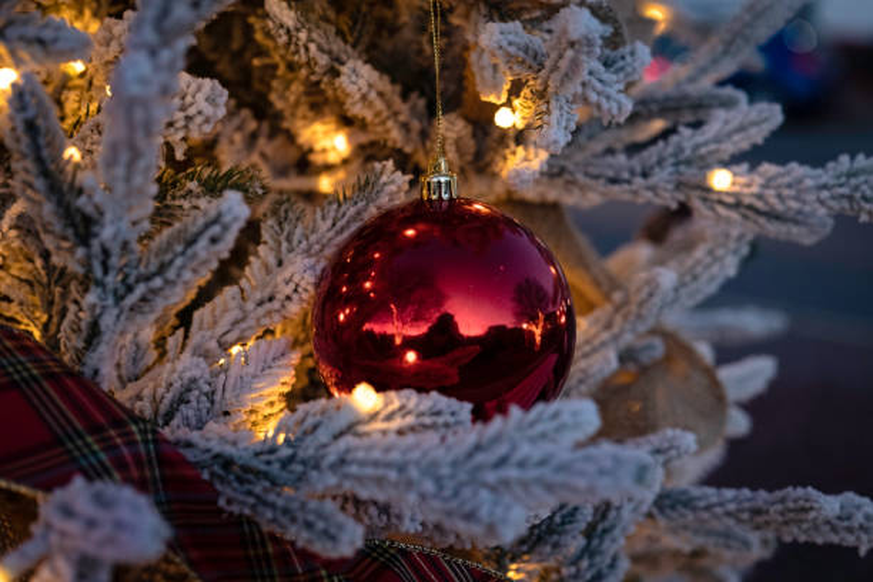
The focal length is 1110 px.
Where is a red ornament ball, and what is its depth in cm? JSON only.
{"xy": [447, 307], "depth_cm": 33.6}
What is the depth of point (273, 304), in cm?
35.9
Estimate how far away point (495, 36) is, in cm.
34.2
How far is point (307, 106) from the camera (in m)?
0.446
